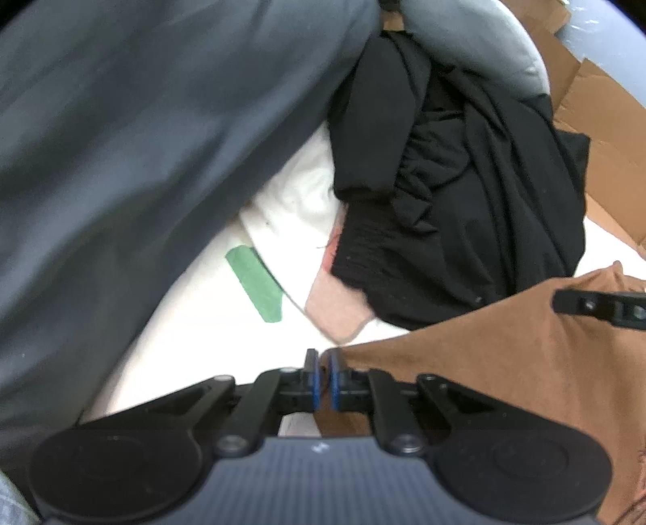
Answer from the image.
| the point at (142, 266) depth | 142 millimeters. |
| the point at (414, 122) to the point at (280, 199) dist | 111 millimeters. |
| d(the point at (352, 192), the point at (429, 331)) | 98 millimeters. |
